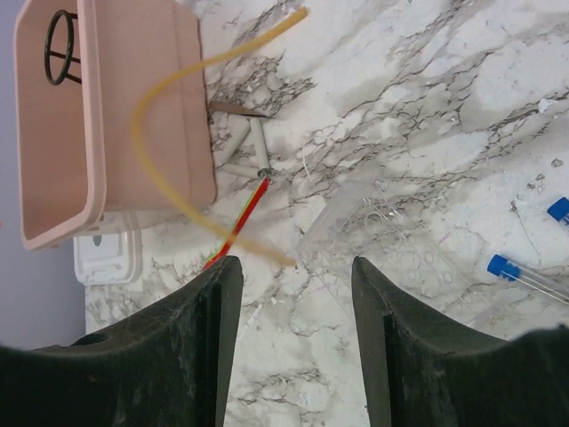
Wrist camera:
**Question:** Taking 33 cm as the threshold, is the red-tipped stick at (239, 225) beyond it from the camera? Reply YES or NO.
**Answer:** YES

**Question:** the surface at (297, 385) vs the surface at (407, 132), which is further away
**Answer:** the surface at (297, 385)

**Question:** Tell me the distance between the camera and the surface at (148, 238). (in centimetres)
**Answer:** Roughly 55.7 cm from the viewpoint.

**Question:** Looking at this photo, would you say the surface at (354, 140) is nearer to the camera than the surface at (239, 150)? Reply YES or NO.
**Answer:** YES

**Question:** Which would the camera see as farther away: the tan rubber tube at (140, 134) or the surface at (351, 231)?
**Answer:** The tan rubber tube at (140, 134), I'd say.

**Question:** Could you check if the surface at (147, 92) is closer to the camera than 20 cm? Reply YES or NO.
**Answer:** NO

